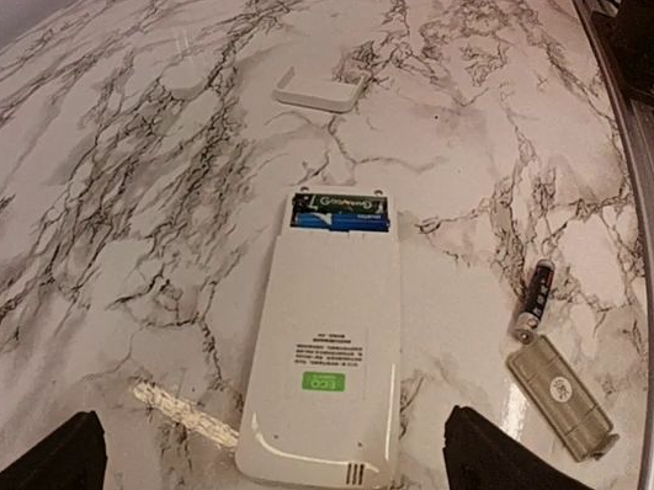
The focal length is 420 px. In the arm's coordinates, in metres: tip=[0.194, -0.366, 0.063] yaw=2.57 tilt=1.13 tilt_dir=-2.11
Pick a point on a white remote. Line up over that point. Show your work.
White remote: at (330, 350)
Where the gripper would land: (286, 463)
Offset right in the image ~ 0.018 m
Offset up in the image ~ 0.042 m
Image right, in the arm's axes = (cos(yaw), sin(yaw)) = (cos(2.57), sin(2.57)) = (-0.841, 0.541)
Image up, in the arm's axes = (-sin(yaw), cos(yaw)) = (-0.541, -0.841)
Move = offset right * image right + offset up * image up = 0.018 * (-0.841, 0.541) + 0.042 * (-0.541, -0.841) = (-0.038, -0.026) m
New position = tip + move = (0.194, -0.366) + (-0.038, -0.026) = (0.156, -0.392) m
Length of the move = sqrt((-0.038)**2 + (-0.026)**2) = 0.046 m
Already lined up (within 0.02 m)? 0.046 >= 0.02, so no
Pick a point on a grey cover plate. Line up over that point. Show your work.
Grey cover plate: at (561, 397)
Where the gripper would land: (286, 463)
Offset right in the image ~ 0.112 m
Offset up in the image ~ 0.010 m
Image right, in the arm's axes = (cos(yaw), sin(yaw)) = (cos(2.57), sin(2.57)) = (-0.841, 0.541)
Image up, in the arm's axes = (-sin(yaw), cos(yaw)) = (-0.541, -0.841)
Move = offset right * image right + offset up * image up = 0.112 * (-0.841, 0.541) + 0.010 * (-0.541, -0.841) = (-0.100, 0.052) m
New position = tip + move = (0.194, -0.366) + (-0.100, 0.052) = (0.094, -0.314) m
Length of the move = sqrt((-0.100)**2 + 0.052**2) = 0.113 m
Already lined up (within 0.02 m)? 0.113 >= 0.02, so no
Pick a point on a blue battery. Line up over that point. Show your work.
Blue battery: at (343, 217)
Where the gripper would land: (286, 463)
Offset right in the image ~ 0.030 m
Offset up in the image ~ 0.109 m
Image right, in the arm's axes = (cos(yaw), sin(yaw)) = (cos(2.57), sin(2.57)) = (-0.841, 0.541)
Image up, in the arm's axes = (-sin(yaw), cos(yaw)) = (-0.541, -0.841)
Move = offset right * image right + offset up * image up = 0.030 * (-0.841, 0.541) + 0.109 * (-0.541, -0.841) = (-0.084, -0.075) m
New position = tip + move = (0.194, -0.366) + (-0.084, -0.075) = (0.110, -0.441) m
Length of the move = sqrt((-0.084)**2 + (-0.075)**2) = 0.113 m
Already lined up (within 0.02 m)? 0.113 >= 0.02, so no
